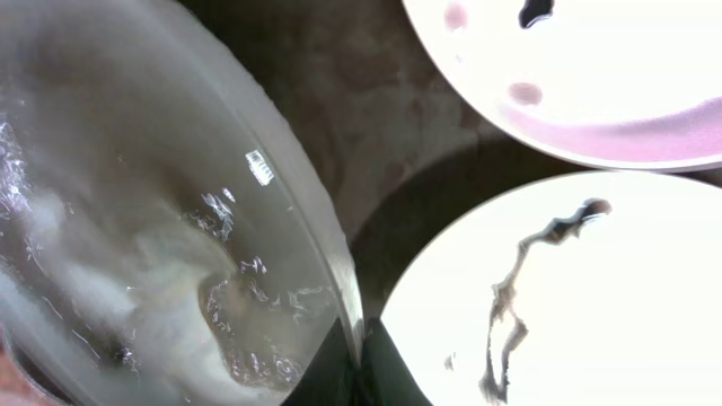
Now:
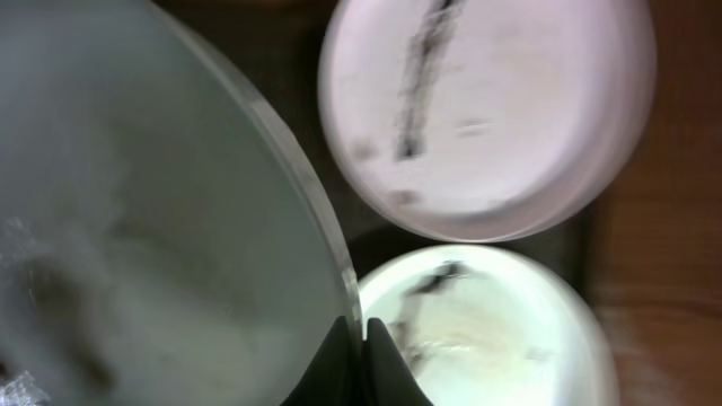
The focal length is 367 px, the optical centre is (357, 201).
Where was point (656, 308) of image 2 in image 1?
out of view
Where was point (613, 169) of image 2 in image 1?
out of view
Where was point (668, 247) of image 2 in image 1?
out of view
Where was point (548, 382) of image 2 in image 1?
out of view
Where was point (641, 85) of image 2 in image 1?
out of view
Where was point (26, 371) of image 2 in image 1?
out of view
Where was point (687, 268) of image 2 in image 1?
out of view
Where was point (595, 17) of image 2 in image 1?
out of view
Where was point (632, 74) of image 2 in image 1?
out of view
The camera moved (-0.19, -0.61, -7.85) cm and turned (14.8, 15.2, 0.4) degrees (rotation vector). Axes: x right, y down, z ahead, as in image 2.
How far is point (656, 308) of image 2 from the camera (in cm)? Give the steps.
Match in image 1: out of view, so can't triangulate
Estimated depth ≈ 25.9 cm
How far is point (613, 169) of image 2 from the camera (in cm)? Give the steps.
Match in image 1: out of view, so can't triangulate
Estimated depth ≈ 25.8 cm
